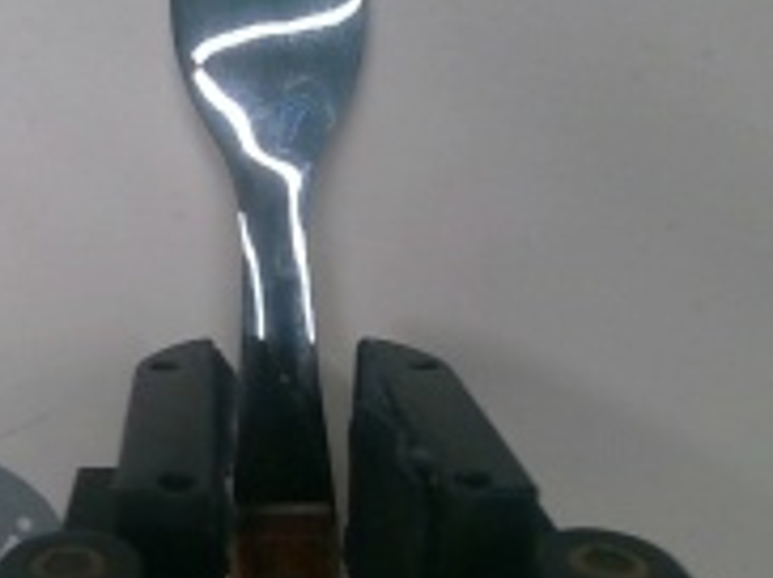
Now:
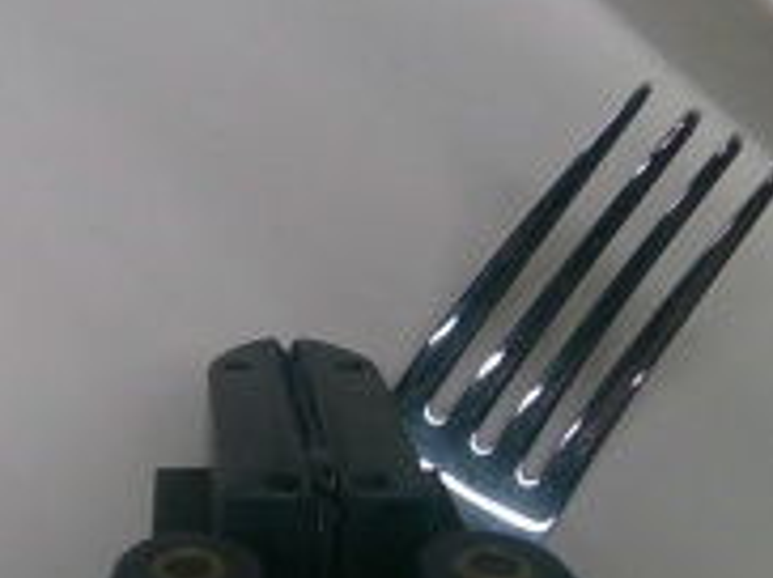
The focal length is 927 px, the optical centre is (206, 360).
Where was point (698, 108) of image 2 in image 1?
out of view
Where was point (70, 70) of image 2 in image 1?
out of view
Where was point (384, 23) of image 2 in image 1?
out of view
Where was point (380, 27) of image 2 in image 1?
out of view
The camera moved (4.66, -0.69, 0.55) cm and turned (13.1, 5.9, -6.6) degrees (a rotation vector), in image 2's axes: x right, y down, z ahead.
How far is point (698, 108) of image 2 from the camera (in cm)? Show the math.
Match in image 1: out of view, so can't triangulate
Depth by eye ≈ 12.0 cm
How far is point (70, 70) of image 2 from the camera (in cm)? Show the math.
Match in image 1: out of view, so can't triangulate
Depth by eye ≈ 12.4 cm
